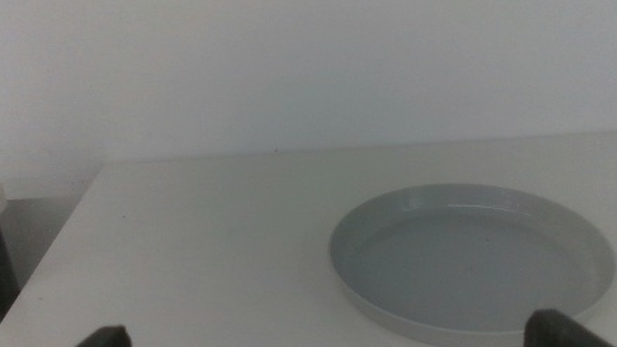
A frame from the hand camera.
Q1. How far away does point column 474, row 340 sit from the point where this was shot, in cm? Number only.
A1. 35.2

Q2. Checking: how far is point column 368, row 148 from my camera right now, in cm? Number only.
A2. 65.0

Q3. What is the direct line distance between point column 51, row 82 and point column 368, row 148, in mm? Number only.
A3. 315

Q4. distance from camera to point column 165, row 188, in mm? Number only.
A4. 596

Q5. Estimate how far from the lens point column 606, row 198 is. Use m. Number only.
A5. 0.518

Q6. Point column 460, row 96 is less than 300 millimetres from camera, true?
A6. no

